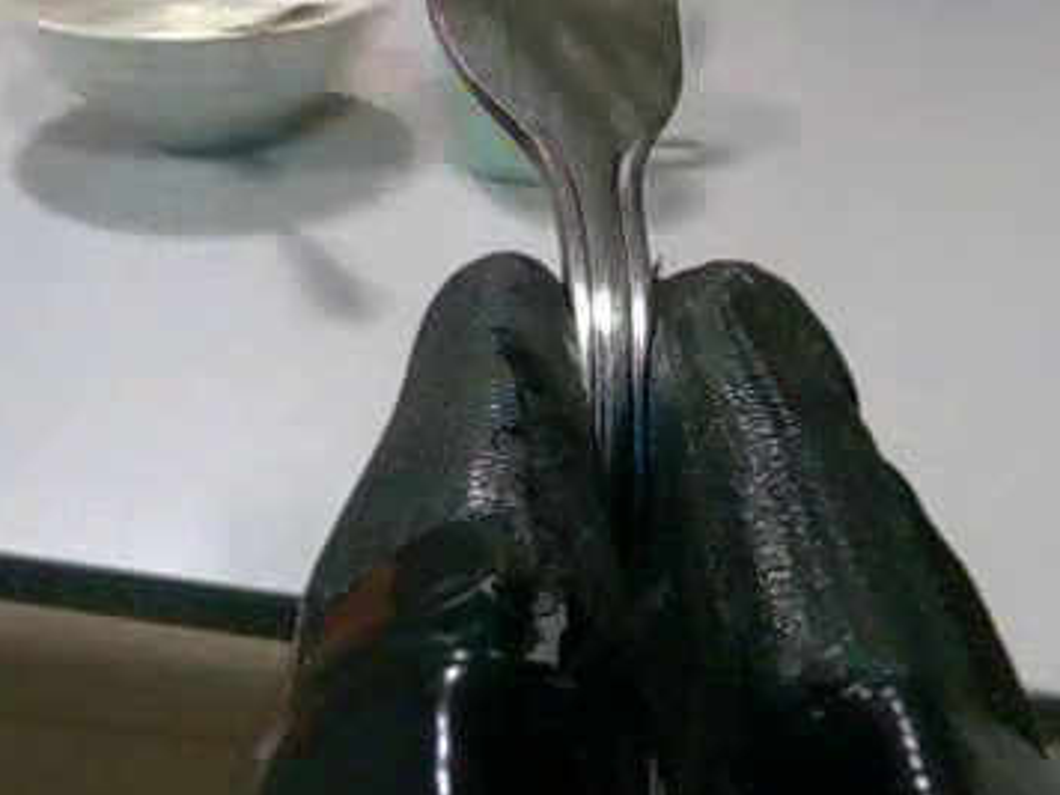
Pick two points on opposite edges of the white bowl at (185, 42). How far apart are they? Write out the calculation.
Physical size ≈ 11.8 cm
Opposite edges: (40, 54), (361, 29)
Size in the image = sqrt((361 - 40)^2 + (54 - 29)^2) = 322 px
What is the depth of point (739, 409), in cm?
7.2
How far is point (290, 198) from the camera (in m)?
0.451
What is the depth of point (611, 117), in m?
0.110
